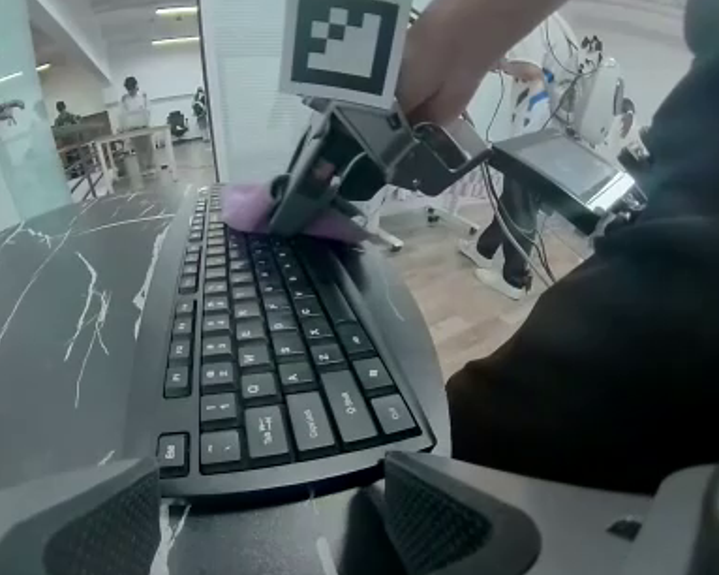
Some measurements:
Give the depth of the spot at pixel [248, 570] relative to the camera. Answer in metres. 0.069 metres
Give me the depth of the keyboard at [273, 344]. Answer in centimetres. 14.3 centimetres
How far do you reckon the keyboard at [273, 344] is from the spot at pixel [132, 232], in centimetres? 29.8 centimetres
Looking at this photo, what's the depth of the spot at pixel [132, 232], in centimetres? 28.4 centimetres
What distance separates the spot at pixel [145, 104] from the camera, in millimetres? 2955 millimetres
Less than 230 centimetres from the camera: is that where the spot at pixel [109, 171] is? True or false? False
